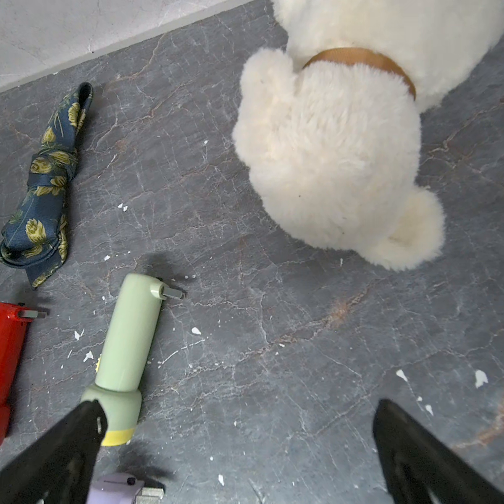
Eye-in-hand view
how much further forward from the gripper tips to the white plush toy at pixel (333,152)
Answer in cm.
9.5 centimetres
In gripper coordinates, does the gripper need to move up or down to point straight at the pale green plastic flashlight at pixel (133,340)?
down
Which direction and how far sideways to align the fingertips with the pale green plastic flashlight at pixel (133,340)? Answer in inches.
left: 3.5 inches
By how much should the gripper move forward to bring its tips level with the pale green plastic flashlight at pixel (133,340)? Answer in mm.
109 millimetres
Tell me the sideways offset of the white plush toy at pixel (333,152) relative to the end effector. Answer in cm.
right: 4.8 centimetres
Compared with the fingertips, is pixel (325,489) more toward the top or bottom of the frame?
bottom
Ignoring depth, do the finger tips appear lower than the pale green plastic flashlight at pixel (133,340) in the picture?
yes
